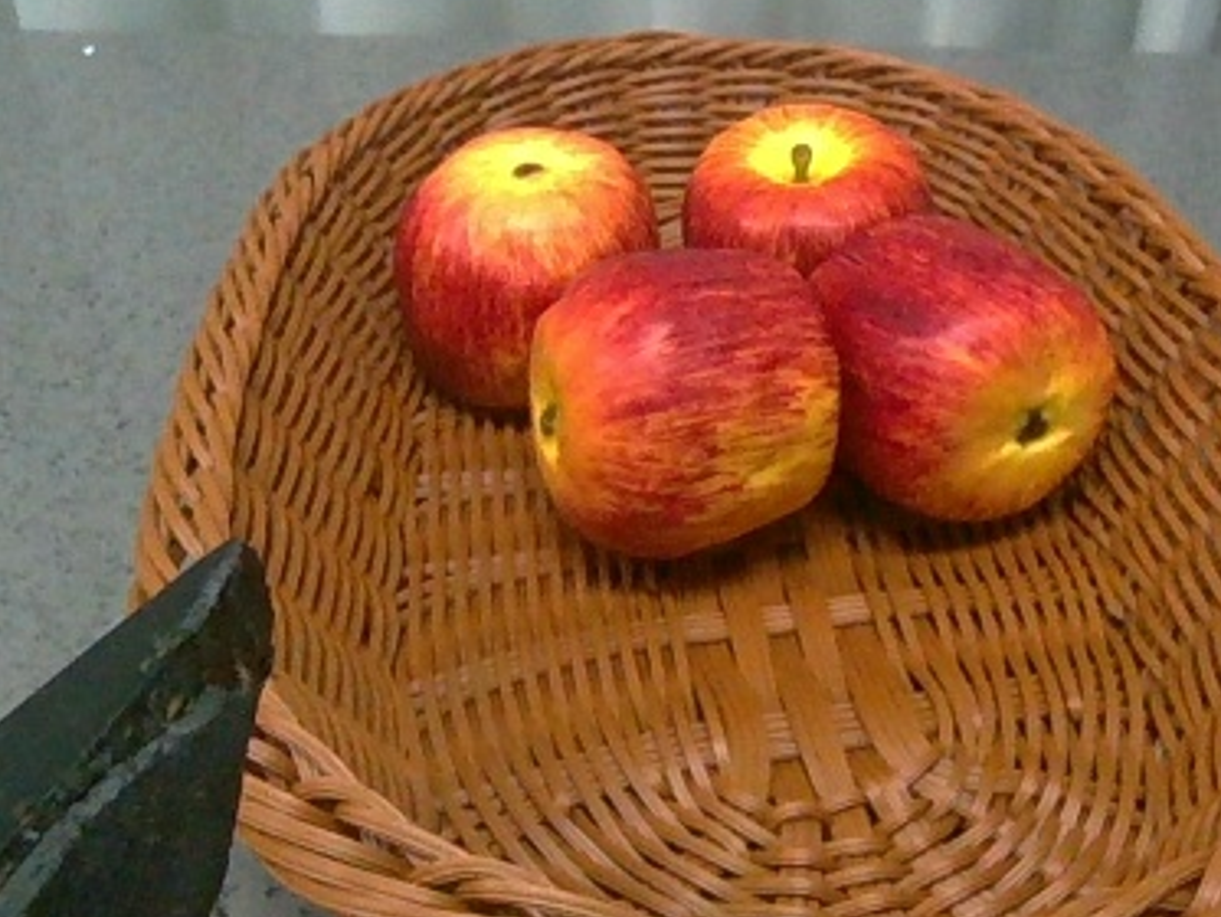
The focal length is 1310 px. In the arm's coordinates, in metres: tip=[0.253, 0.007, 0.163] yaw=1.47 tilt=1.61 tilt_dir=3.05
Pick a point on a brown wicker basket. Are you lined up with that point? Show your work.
Brown wicker basket: at (856, 777)
Where the gripper would land, going straight down: below the picture
Offset right in the picture ≈ 0.029 m
Offset up in the picture ≈ 0.097 m
Picture right, in the arm's axes = (cos(yaw), sin(yaw)) = (cos(1.47), sin(1.47)) = (0.101, 0.995)
Picture up, in the arm's axes = (-sin(yaw), cos(yaw)) = (-0.995, 0.101)
Move = offset right · picture right + offset up · picture up = 0.029 · (0.101, 0.995) + 0.097 · (-0.995, 0.101) = (-0.094, 0.039) m
New position = tip + move = (0.253, 0.007) + (-0.094, 0.039) = (0.159, 0.046) m
Length of the move = √((-0.094)² + 0.039²) = 0.102 m
Lined up (within 0.02 m)? 0.102 ≥ 0.02, so no
